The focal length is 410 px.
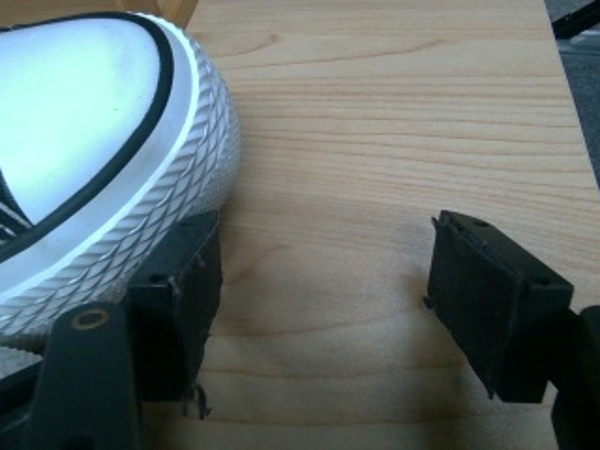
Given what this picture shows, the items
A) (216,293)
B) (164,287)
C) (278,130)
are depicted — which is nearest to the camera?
(164,287)

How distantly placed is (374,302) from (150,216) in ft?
0.197

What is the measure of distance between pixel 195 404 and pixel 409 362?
0.053 m

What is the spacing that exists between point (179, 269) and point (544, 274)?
0.061 m

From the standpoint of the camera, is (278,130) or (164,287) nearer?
(164,287)

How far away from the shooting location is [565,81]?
147 millimetres

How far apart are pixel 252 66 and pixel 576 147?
11.6 centimetres

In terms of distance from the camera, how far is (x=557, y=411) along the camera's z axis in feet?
0.221

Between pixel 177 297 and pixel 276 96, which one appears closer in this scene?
pixel 177 297

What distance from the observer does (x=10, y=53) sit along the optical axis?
0.298ft

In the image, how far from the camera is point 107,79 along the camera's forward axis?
86 mm

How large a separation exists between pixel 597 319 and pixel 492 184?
68 millimetres

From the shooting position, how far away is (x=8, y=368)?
61 mm

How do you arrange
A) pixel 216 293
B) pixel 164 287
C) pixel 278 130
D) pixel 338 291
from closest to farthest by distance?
pixel 164 287 → pixel 216 293 → pixel 338 291 → pixel 278 130

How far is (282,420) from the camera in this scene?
0.310ft

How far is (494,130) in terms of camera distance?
0.137m

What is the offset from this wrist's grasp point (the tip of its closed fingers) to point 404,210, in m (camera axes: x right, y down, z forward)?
(0.026, -0.011, 0.010)

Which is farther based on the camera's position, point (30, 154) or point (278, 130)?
point (278, 130)

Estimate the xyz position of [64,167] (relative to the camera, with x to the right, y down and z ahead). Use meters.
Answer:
(-0.048, -0.012, 0.081)

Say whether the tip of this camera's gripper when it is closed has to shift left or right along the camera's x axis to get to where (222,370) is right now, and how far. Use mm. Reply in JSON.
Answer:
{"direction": "left", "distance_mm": 24}

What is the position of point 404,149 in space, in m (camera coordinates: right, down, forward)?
(0.034, -0.025, 0.134)

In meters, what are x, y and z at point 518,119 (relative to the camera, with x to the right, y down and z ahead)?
(0.073, -0.036, 0.139)

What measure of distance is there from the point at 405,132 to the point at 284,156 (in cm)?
4.2

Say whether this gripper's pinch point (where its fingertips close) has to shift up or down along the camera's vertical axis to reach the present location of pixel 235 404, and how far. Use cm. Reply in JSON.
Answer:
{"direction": "down", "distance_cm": 3.6}

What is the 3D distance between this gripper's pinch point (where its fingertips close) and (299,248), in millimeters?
7

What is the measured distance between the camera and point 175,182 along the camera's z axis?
8.8 cm

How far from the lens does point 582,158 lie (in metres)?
0.129
